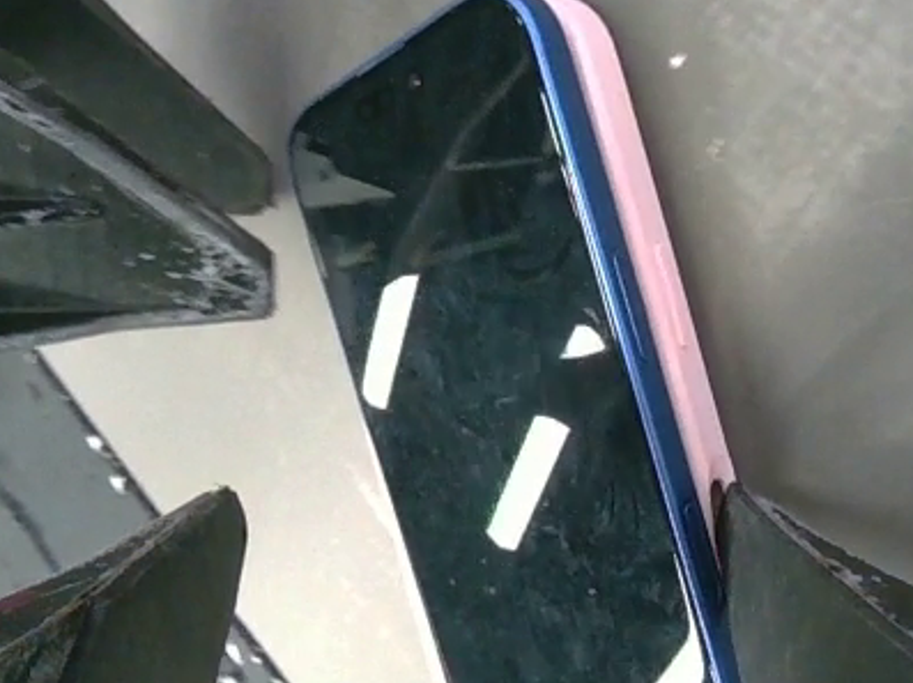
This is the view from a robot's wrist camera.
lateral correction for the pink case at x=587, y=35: Right
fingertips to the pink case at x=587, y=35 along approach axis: 6cm
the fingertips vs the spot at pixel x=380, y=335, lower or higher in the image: Lower
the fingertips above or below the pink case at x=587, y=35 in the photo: Below
